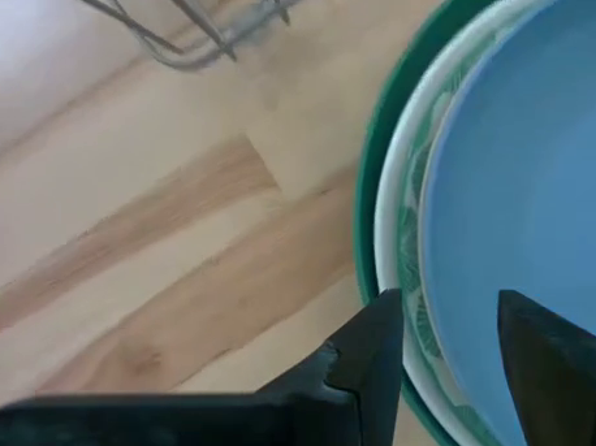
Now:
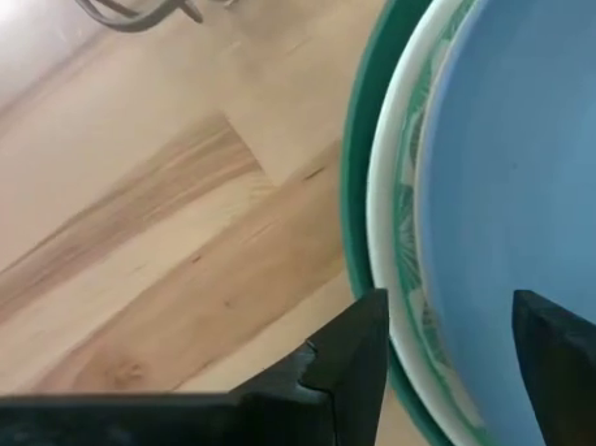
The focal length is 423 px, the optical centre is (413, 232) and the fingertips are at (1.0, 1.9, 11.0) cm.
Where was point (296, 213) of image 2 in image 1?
[308, 225]
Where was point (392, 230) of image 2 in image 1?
[395, 243]
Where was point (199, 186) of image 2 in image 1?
[219, 199]
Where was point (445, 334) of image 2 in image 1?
[437, 329]
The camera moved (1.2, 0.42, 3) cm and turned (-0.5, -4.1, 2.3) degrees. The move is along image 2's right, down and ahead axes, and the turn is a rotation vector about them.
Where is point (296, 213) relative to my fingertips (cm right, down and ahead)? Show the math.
In image 1: (308, 225)
Lens distortion: small
Without the rotation = (308, 225) rotated by (0.5, 4.1, -2.3) degrees = (339, 225)
Shift in x = 339 - 296 = 43 px
Pixels from centre = 339 - 413 = -74 px
Depth = (focal length * move right - pixels from centre * move ahead) / shift = (423 * 1.2 - (-74) * 3) / 43 = (507.6 - (-222)) / 43 = 729.6 / 43 = 17.0 cm
Right of the camera = (x - centre x) * depth / focal length = (296 - 413) * 17.0 / 423 = -4.7 cm
Down from the camera = (y - centre y) * depth / focal length = (213 - 232) * 17.0 / 423 = -0.8 cm
Offset = (right, down, depth) - fingertips = (-4.7, -0.8, 17.0) - (1.0, 1.9, 11.0) = (-5.7, -2.7, 6.0) cm
Is that point where the fingertips would close? no
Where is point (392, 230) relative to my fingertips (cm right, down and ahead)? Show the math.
In image 1: (395, 243)
Lens distortion: small
Without the rotation = (395, 243) rotated by (0.5, 4.1, -2.3) degrees = (426, 239)
Shift in x = 426 - 392 = 34 px
Pixels from centre = 426 - 413 = 13 px
Depth = (focal length * move right - pixels from centre * move ahead) / shift = (423 * 1.2 - 13 * 3) / 34 = (507.6 - 39) / 34 = 468.6 / 34 = 13.8 cm
Right of the camera = (x - centre x) * depth / focal length = (392 - 413) * 13.8 / 423 = -0.7 cm
Down from the camera = (y - centre y) * depth / focal length = (230 - 232) * 13.8 / 423 = -0.1 cm
Offset = (right, down, depth) - fingertips = (-0.7, -0.1, 13.8) - (1.0, 1.9, 11.0) = (-1.7, -2.0, 2.8) cm
Is that point where the fingertips would close? no
